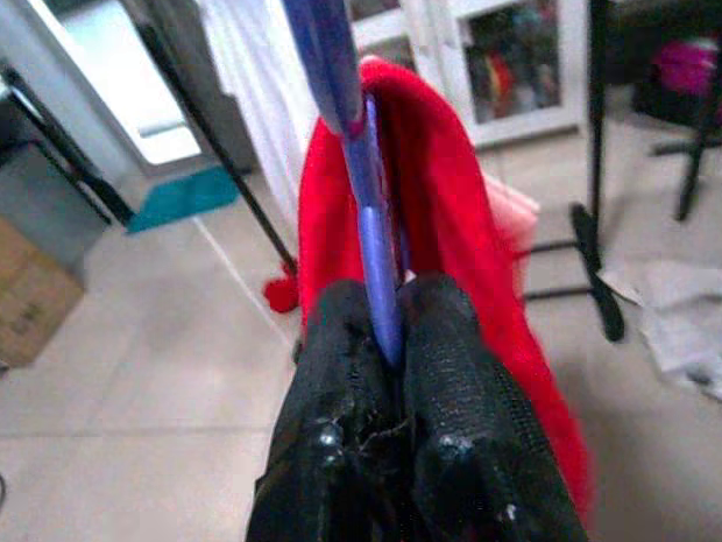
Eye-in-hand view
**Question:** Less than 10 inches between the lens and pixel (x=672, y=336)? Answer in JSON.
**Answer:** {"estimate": false}

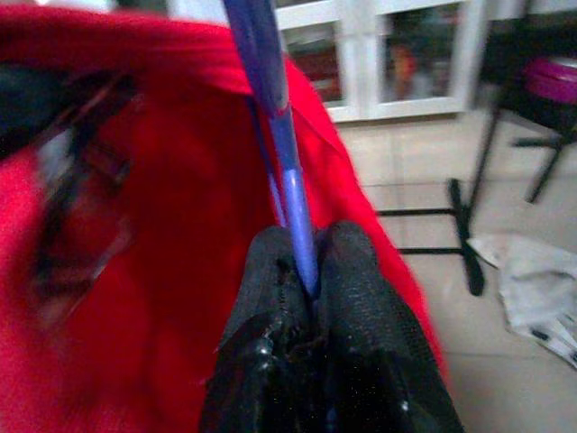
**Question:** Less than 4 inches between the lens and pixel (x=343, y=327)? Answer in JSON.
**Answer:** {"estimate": true}

